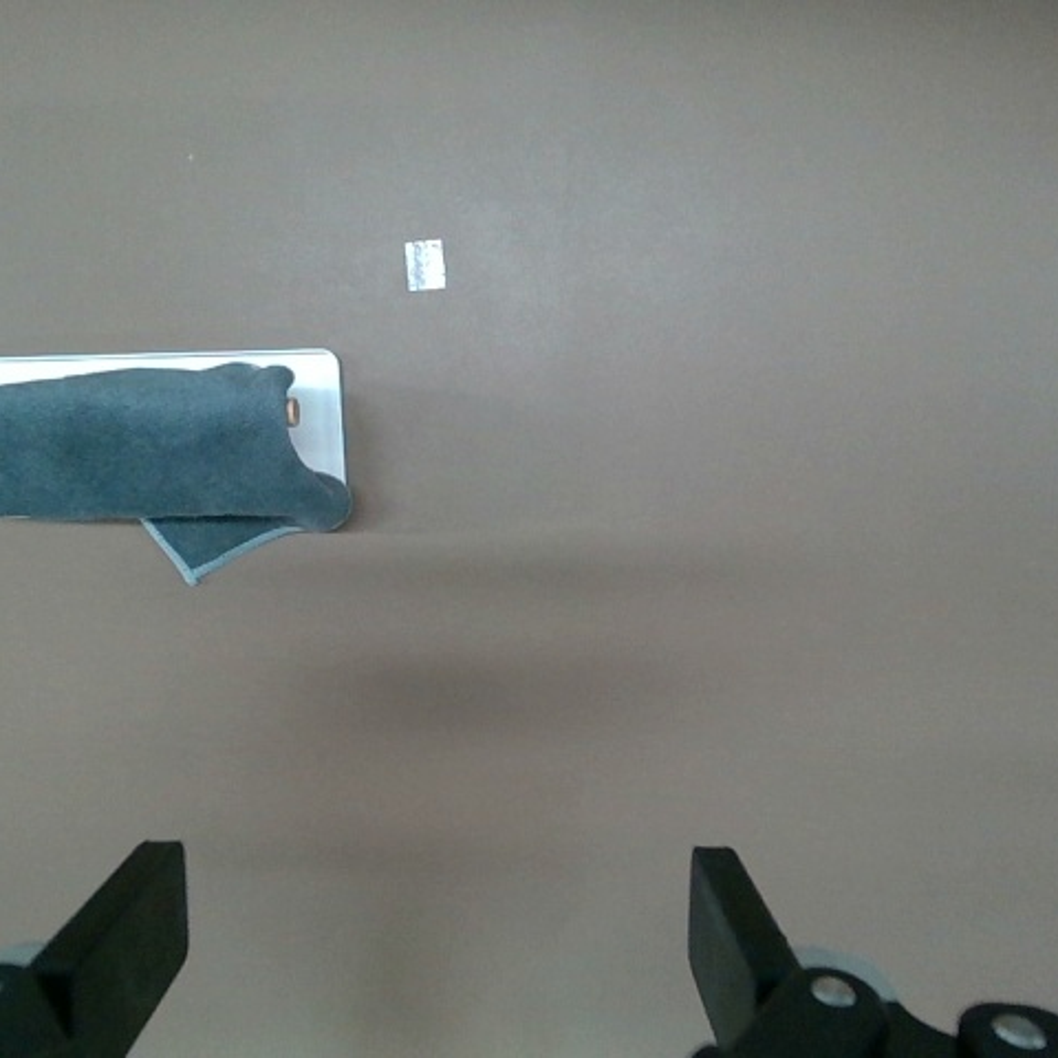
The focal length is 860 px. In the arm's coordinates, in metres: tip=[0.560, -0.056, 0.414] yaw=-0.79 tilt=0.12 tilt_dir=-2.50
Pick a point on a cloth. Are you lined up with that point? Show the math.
Cloth: at (188, 452)
Spot straight below the gripper: (491, 500)
Error right in the image ≈ -0.151 m
Error up in the image ≈ 0.050 m
Image right, in the arm's axes = (cos(yaw), sin(yaw)) = (cos(-0.79), sin(-0.79)) = (0.704, -0.710)
Image up, in the arm's axes = (-sin(yaw), cos(yaw)) = (0.710, 0.704)
Move = error right × image right + error up × image up = -0.151 × (0.704, -0.710) + 0.050 × (0.710, 0.704) = (-0.071, 0.142) m
New position = tip + move = (0.560, -0.056) + (-0.071, 0.142) = (0.489, 0.086) m
Distance to move = √((-0.071)² + 0.142²) = 0.159 m
Lined up (within 0.02 m)? 0.159 ≥ 0.02, so no
